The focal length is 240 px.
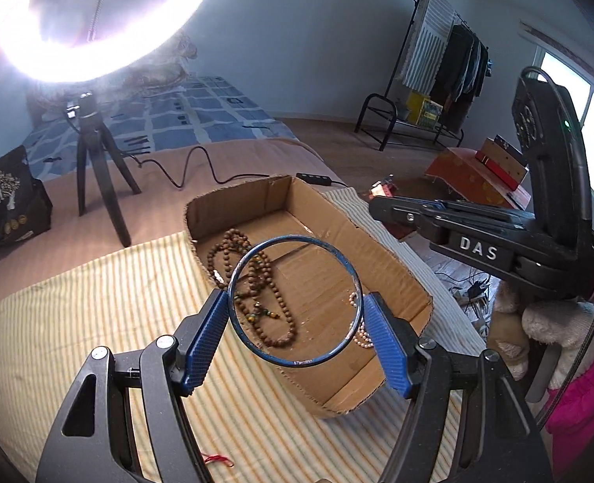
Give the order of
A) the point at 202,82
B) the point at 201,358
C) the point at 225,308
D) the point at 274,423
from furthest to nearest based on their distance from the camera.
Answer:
1. the point at 202,82
2. the point at 274,423
3. the point at 225,308
4. the point at 201,358

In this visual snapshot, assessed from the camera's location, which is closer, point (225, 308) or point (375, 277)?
point (225, 308)

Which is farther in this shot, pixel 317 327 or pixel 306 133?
pixel 306 133

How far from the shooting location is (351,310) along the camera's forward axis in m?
0.272

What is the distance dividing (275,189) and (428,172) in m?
1.499

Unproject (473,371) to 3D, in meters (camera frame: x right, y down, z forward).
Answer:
(0.061, 0.046, 0.058)

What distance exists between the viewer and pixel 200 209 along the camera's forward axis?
27.0 centimetres

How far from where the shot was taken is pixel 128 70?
60.5 cm

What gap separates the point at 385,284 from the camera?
280 millimetres

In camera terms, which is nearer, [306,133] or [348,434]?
[348,434]

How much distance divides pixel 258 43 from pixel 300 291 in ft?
5.333

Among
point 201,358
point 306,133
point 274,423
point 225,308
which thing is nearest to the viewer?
point 201,358

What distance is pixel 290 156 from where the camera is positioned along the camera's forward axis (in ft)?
1.704

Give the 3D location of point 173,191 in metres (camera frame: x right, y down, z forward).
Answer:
(-0.205, -0.081, 0.357)

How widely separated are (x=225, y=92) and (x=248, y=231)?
927 millimetres

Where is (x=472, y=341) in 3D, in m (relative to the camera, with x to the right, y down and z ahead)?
(0.275, 0.159, 0.281)

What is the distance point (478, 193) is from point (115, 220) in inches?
65.57

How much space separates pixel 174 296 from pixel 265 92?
167.7 centimetres

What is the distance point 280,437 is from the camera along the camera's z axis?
0.165 metres

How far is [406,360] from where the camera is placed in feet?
0.228

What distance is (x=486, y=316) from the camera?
0.708 meters

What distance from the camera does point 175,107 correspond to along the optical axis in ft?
2.217

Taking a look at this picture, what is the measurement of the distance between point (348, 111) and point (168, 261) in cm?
212.7
